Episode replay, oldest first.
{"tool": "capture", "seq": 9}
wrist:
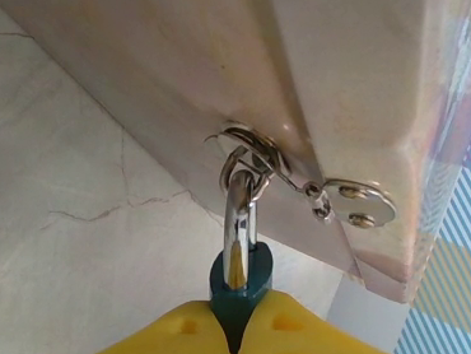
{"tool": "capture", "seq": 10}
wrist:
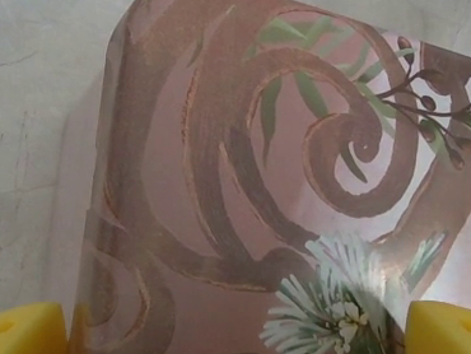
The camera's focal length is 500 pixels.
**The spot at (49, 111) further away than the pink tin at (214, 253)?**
yes

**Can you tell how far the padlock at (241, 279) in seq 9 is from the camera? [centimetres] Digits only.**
8.9

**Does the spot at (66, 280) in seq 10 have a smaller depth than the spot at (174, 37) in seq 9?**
no

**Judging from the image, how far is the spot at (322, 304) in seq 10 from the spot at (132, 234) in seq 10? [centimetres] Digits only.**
3.5

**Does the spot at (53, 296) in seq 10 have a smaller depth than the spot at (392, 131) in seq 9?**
no

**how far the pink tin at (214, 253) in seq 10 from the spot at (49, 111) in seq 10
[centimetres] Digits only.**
9.5

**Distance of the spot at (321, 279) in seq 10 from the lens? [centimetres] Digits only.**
8.7

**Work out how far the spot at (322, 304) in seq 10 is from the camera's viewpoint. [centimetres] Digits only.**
8.7

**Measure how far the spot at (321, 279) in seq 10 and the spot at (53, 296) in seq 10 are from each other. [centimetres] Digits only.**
9.2

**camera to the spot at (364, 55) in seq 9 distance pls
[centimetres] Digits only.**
6.1

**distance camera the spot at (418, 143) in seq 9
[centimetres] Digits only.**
7.7

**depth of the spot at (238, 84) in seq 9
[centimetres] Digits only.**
8.3

